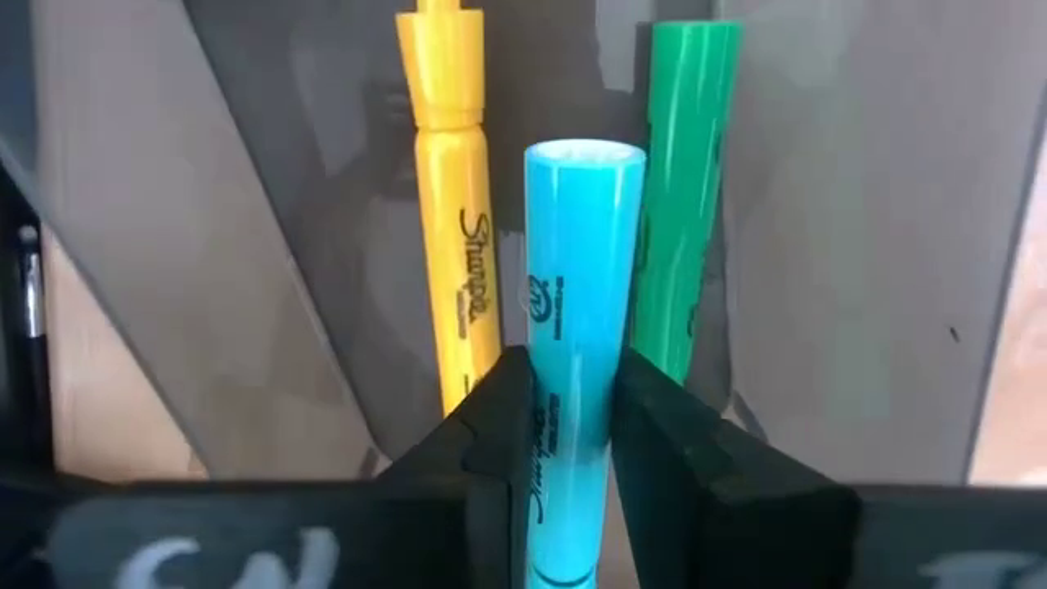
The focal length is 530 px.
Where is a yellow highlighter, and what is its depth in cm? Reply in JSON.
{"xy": [442, 30], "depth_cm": 10.5}
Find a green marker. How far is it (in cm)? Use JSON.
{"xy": [696, 48], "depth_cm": 10.6}
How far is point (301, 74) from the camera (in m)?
0.129
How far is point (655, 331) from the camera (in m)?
0.136
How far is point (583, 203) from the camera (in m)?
0.077
